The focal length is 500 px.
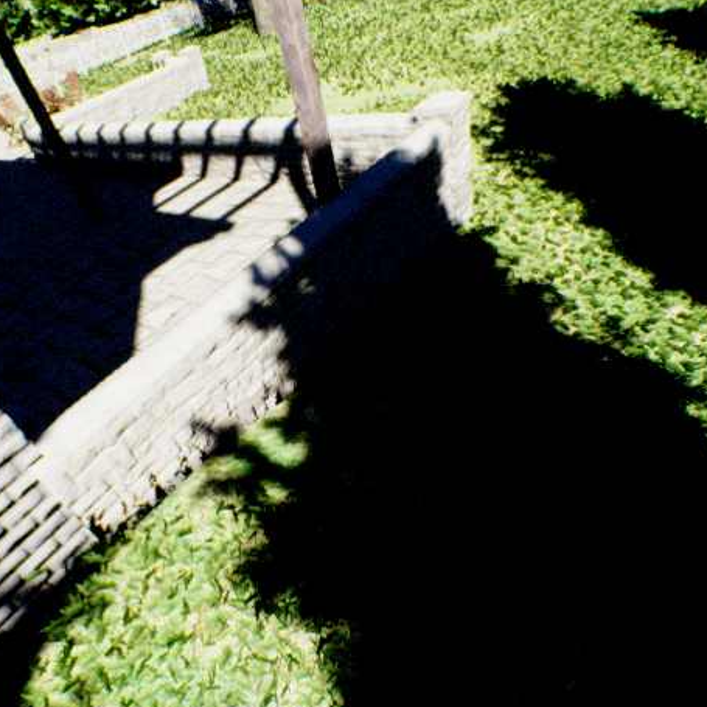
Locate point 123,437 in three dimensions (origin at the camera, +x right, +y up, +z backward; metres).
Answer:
(-1.42, -0.51, -2.91)

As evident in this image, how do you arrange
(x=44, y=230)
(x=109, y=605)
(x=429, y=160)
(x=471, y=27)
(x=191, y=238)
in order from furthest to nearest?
(x=471, y=27) > (x=44, y=230) > (x=191, y=238) > (x=429, y=160) > (x=109, y=605)

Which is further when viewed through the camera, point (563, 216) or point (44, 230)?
point (44, 230)

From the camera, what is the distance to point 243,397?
372cm

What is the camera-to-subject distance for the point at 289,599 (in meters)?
2.73

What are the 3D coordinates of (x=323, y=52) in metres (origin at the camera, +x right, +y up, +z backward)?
(-0.92, 8.60, -14.20)

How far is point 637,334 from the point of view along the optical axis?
4829 millimetres

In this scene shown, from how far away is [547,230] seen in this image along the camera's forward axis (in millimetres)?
6329

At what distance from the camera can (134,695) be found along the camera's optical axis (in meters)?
2.20

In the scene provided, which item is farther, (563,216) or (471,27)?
(471,27)

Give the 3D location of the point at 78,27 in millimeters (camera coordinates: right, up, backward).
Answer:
(-23186, 27424, -39602)

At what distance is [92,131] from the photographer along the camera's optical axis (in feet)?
29.4

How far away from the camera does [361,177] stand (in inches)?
177

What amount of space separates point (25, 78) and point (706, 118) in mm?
9732

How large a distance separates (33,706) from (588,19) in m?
15.1

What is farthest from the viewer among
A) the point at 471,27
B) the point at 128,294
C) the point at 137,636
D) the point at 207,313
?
the point at 471,27

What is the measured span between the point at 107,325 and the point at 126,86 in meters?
9.92

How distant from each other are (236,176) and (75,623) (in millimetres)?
6468

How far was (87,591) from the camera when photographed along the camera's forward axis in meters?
2.73

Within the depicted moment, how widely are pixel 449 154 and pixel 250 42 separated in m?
16.9

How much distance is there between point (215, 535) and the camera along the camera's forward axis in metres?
3.15

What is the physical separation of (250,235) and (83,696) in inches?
191

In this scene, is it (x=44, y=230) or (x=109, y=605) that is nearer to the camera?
(x=109, y=605)
